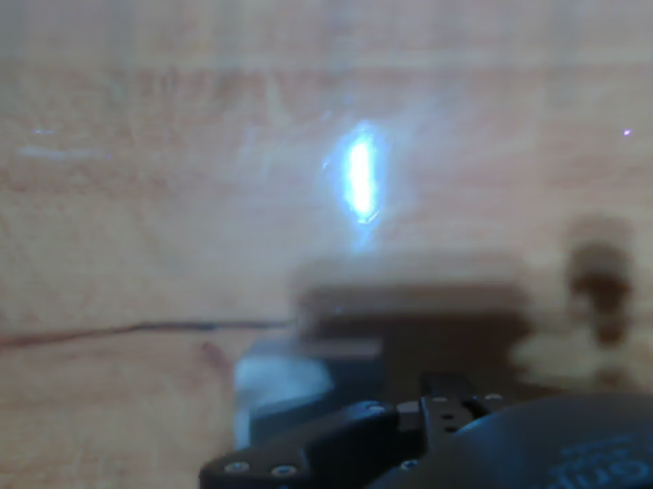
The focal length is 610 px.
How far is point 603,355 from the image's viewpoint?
0.836ft

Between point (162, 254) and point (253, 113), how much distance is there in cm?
7.0

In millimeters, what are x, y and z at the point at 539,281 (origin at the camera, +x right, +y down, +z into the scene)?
(89, 16, 255)

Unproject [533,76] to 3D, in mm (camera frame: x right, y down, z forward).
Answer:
(85, -69, 252)

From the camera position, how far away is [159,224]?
0.845ft

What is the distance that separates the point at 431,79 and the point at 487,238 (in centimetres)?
7.0

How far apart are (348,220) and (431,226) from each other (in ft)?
0.114

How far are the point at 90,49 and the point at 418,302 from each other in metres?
0.171

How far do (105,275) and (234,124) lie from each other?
0.271ft

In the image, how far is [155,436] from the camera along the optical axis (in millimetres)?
260

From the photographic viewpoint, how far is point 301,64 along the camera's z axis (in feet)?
0.835

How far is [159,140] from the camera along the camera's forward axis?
0.842 feet

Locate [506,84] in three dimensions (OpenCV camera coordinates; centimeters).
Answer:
(7.4, -6.6, 25.3)

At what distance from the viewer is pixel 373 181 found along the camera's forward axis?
255 millimetres

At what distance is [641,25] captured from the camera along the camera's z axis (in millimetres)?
251

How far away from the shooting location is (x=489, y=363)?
0.256 meters

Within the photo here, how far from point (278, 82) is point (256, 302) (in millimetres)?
92

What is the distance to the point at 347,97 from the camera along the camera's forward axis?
0.254 m
